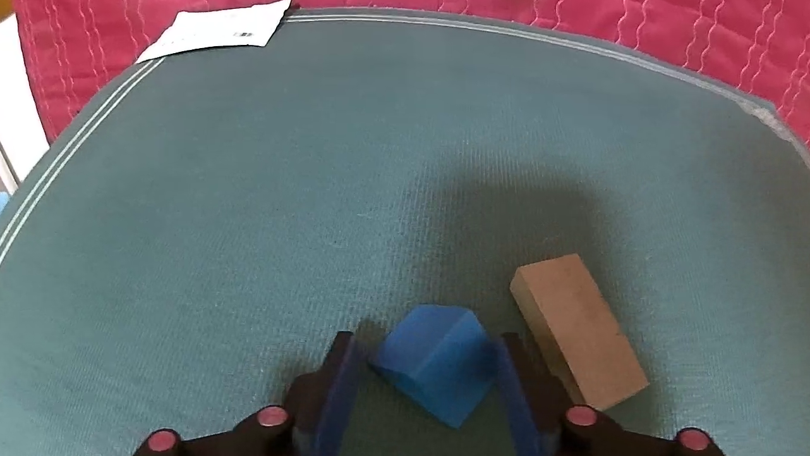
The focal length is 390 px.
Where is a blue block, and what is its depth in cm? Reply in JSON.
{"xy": [436, 356], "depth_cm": 11.0}
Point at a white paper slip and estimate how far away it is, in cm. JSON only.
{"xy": [243, 25], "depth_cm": 30.1}
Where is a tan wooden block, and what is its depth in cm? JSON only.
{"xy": [584, 345], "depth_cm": 12.1}
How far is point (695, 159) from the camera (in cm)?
23.3
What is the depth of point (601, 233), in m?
0.176
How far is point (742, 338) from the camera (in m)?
0.141
